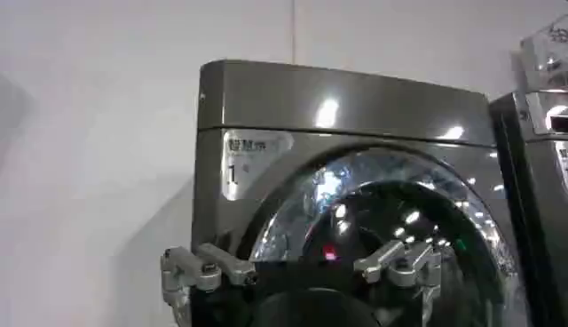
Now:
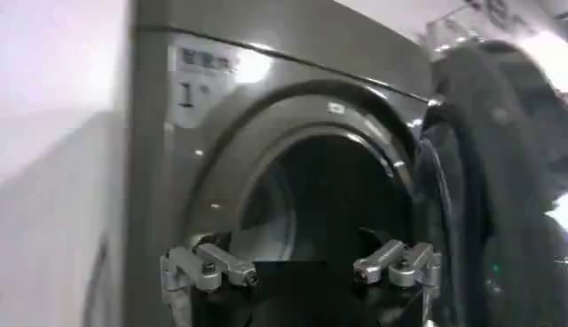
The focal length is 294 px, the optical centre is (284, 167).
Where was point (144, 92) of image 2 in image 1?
[203, 175]
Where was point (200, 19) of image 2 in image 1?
[242, 116]
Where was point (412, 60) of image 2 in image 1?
[458, 107]
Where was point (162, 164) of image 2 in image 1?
[215, 229]
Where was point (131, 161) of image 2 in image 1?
[195, 227]
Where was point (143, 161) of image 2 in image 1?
[202, 227]
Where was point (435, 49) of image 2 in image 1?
[537, 67]
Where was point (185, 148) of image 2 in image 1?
[231, 216]
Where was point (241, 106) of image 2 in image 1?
[277, 177]
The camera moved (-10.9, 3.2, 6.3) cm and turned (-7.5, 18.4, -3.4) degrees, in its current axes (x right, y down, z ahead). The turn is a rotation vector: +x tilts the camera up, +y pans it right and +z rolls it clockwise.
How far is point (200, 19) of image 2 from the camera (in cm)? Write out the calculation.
Same point in image 1: (242, 116)
Lens distortion: small
Corrected for the turn = (242, 116) rotated by (7.5, -18.4, 3.4) degrees = (139, 61)
Shift in x = 139 - 200 = -61 px
Pixels from centre = 139 - 284 = -145 px
Depth = (focal length * move right - pixels from centre * move ahead) / shift = (294 * (-10.9) - (-145) * 6.3) / (-61) = (-3204.6 - (-913.5)) / (-61) = -2291.1 / (-61) = 37.6 cm
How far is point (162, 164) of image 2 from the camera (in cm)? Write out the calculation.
Same point in image 1: (215, 229)
Lens distortion: small
Corrected for the turn = (215, 229) rotated by (7.5, -18.4, 3.4) degrees = (103, 188)
Shift in x = 103 - 162 = -59 px
Pixels from centre = 103 - 284 = -181 px
Depth = (focal length * move right - pixels from centre * move ahead) / shift = (294 * (-10.9) - (-181) * 6.3) / (-59) = (-3204.6 - (-1140.3)) / (-59) = -2064.3 / (-59) = 35.0 cm
